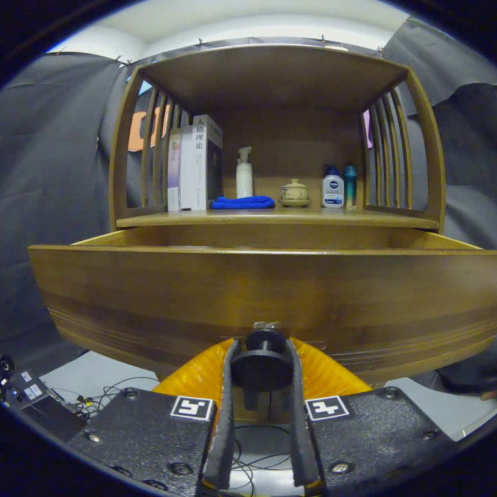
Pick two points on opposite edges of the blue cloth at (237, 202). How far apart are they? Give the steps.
Real size ≈ 14.1 cm
Edges: (212, 202), (274, 202)
Apparent size = 274 - 212 = 62 px
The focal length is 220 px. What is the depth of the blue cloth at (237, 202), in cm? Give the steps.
Distance from the camera = focal length · real size / apparent size = 220 · 14.1 / 62 = 50.0 cm
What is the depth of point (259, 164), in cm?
60.1
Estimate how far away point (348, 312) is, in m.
0.140
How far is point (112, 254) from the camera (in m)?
0.130
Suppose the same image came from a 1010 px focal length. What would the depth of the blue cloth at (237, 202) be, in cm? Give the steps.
Distance from the camera = focal length · real size / apparent size = 1010 · 14.1 / 62 = 229.7 cm
